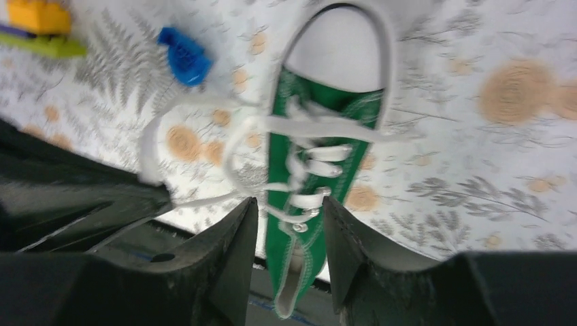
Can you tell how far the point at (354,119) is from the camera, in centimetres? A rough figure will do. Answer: 20 centimetres.
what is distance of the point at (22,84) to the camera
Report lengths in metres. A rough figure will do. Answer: 0.33 metres.
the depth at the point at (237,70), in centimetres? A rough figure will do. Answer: 26 centimetres.
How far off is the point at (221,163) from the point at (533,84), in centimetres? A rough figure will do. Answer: 27 centimetres.
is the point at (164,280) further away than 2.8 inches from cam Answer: No.
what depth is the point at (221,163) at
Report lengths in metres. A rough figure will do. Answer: 0.30 metres.
